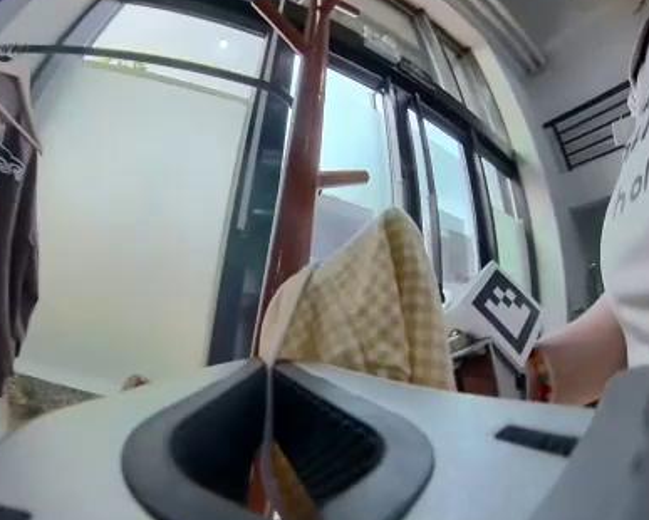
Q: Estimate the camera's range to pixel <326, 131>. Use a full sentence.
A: The estimated depth of pixel <326, 131> from the camera is 115.0 cm.
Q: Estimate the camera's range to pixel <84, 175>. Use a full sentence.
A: The estimated depth of pixel <84, 175> from the camera is 59.7 cm.
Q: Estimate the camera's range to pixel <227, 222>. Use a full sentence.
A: The estimated depth of pixel <227, 222> from the camera is 84.8 cm.
